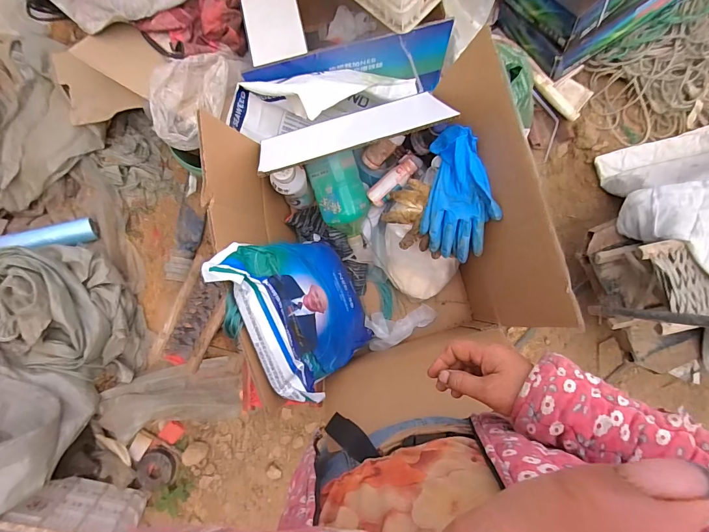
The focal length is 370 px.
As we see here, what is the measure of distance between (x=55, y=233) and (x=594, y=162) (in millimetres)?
1849

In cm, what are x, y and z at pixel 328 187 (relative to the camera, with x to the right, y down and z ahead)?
(-5.2, -15.4, 73.4)

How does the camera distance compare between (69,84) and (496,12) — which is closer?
(69,84)

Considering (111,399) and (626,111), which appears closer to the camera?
(111,399)

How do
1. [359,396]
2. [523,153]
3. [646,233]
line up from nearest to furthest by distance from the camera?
[523,153], [359,396], [646,233]

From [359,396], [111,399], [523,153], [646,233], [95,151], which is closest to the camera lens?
[523,153]

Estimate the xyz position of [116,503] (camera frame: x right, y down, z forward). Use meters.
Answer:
(-0.717, 0.715, 1.125)

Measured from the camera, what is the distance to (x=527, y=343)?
131.0 cm

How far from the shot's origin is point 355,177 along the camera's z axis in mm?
737

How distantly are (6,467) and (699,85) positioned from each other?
2.294 meters

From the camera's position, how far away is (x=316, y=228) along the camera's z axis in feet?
2.728

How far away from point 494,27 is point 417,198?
1105 millimetres

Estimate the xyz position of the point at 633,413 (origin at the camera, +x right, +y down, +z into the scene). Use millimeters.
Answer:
(243, 129, 325)

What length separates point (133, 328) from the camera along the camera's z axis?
4.025 feet

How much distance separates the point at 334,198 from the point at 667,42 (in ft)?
4.367

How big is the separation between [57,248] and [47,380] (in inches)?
15.31

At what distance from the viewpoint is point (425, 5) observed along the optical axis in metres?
0.740

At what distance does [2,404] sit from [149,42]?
3.499ft

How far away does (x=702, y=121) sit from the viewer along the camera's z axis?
4.247 ft

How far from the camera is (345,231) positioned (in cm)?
77.4

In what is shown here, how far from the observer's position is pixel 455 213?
61.1 cm

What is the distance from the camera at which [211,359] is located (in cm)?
124.7

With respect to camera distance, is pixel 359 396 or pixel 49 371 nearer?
pixel 359 396
